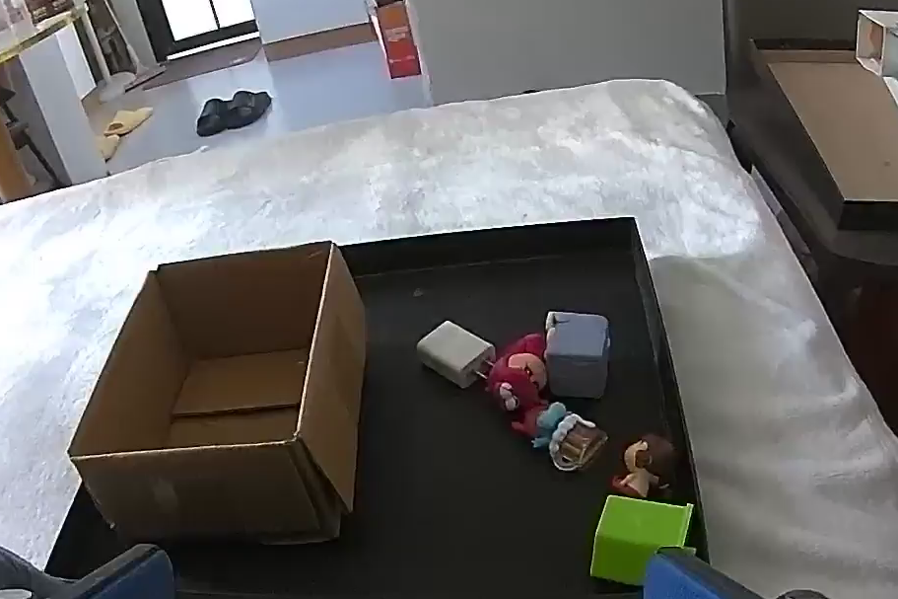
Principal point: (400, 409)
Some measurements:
I need the 3D location of the brown-haired toy figurine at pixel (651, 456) in the camera's coordinate frame (x right, y down, z forward). What is it in cm?
13.3, 4.8, 38.5
